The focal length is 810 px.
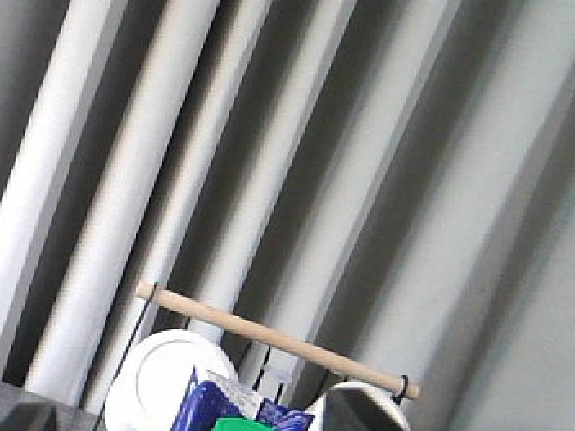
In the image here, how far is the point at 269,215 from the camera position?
795 millimetres

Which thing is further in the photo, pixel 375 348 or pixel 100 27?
pixel 375 348

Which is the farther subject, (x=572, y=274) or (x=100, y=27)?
(x=572, y=274)

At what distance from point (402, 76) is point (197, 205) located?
9.07 inches

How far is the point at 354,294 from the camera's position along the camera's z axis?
2.707ft

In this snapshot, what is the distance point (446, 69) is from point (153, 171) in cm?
29.7

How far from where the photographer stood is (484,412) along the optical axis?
2.796ft

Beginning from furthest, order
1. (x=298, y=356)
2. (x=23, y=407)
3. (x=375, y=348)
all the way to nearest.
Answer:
1. (x=375, y=348)
2. (x=298, y=356)
3. (x=23, y=407)

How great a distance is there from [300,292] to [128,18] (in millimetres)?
316

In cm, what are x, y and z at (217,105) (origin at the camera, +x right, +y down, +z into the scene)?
(-6.7, -10.4, 76.7)

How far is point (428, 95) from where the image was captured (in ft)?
2.629

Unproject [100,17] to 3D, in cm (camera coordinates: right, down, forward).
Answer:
(-17.3, -18.4, 74.7)

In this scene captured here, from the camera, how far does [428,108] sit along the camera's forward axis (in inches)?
31.60

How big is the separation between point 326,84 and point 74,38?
24.6 cm

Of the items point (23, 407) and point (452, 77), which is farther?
point (452, 77)

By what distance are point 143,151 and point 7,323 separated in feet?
0.713

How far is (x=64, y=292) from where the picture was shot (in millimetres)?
788

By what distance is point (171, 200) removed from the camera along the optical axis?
780 mm

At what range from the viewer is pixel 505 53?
2.580 feet

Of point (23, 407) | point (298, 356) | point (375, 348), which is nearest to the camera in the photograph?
point (23, 407)

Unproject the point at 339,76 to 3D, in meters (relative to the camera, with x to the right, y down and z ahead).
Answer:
(0.050, -0.134, 0.799)

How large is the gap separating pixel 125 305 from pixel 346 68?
0.317 m

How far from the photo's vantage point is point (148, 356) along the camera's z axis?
1.844 feet
